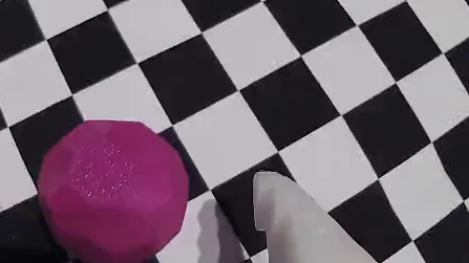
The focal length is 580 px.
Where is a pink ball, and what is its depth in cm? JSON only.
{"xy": [114, 190], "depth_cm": 11.3}
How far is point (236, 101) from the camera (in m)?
0.153
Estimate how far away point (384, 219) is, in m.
0.143
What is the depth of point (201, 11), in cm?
16.4
